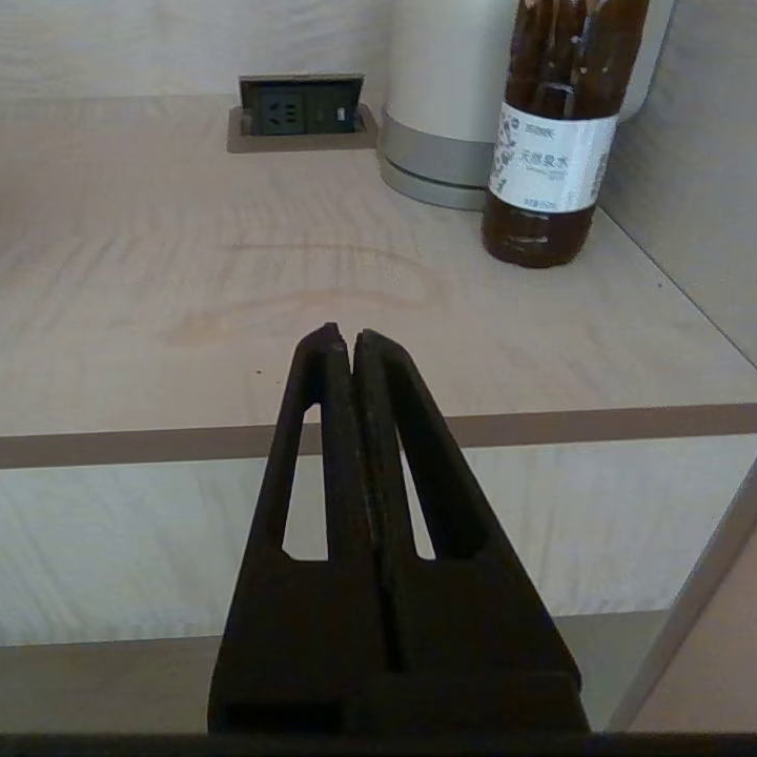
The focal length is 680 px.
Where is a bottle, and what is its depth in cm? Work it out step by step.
Location: (577, 35)
Edge pixels: (500, 119), (612, 137)
Size in pixels = sqrt((612 - 500)^2 + (137 - 119)^2) = 113 px
Real size: about 5.8 cm
Distance = focal length * real size / size in pixels = 680 * 5.8 / 113 = 34.9 cm
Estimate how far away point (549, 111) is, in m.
0.344
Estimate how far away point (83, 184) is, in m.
0.513
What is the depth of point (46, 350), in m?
0.348
